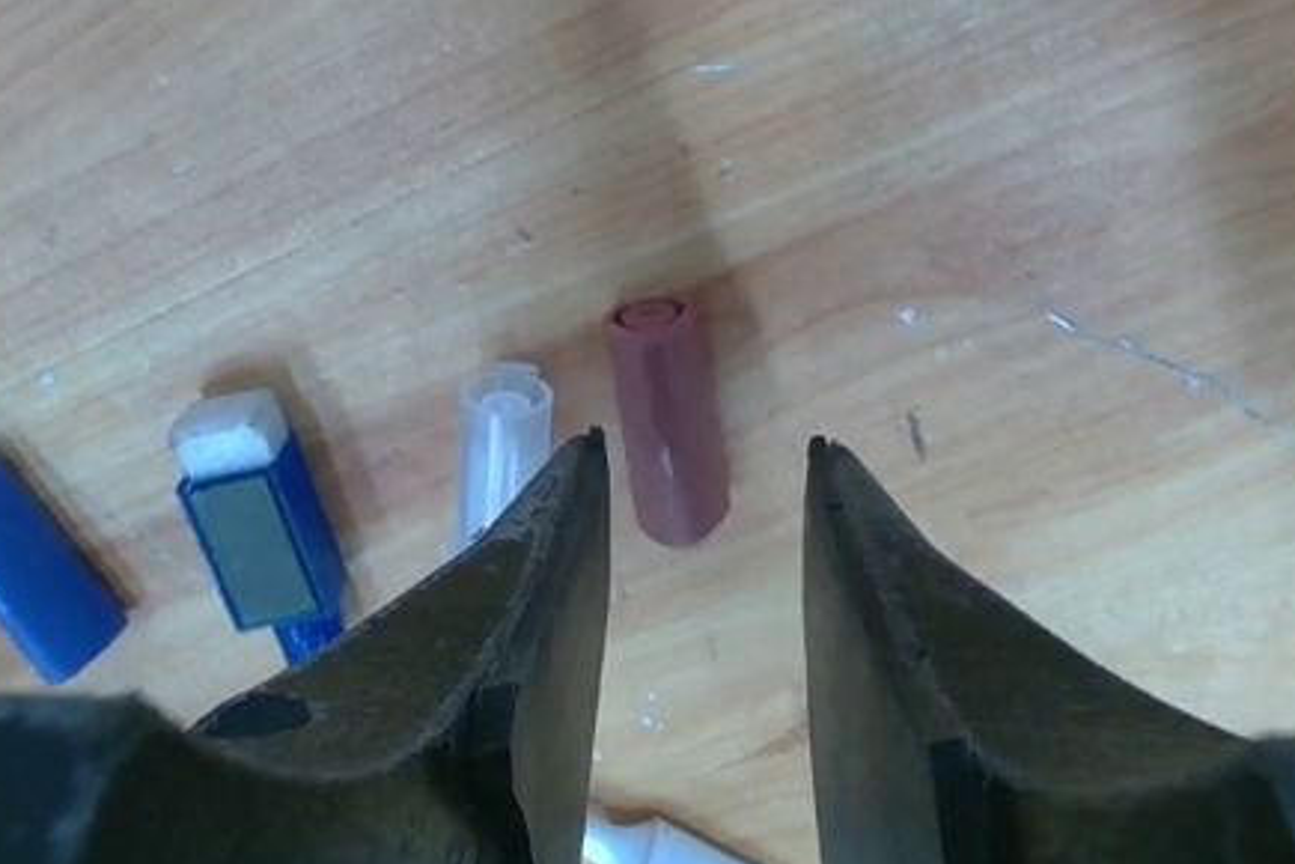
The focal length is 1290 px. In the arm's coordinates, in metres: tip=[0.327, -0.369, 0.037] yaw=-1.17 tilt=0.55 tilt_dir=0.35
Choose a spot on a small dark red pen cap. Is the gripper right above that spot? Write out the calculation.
Small dark red pen cap: pixel (656, 335)
Spot straight below the gripper: (705, 414)
Offset right in the image ≈ -0.006 m
Offset up in the image ≈ 0.010 m
Image right, in the arm's axes = (cos(yaw), sin(yaw)) = (cos(-1.17), sin(-1.17)) = (0.390, -0.921)
Image up, in the arm's axes = (-sin(yaw), cos(yaw)) = (0.921, 0.390)
Move = offset right · image right + offset up · image up = -0.006 · (0.390, -0.921) + 0.010 · (0.921, 0.390) = (0.007, 0.009) m
New position = tip + move = (0.327, -0.369) + (0.007, 0.009) = (0.334, -0.360) m
Length of the move = √(0.007² + 0.009²) = 0.011 m
Lined up (within 0.02 m)? 0.011 < 0.02, so yes
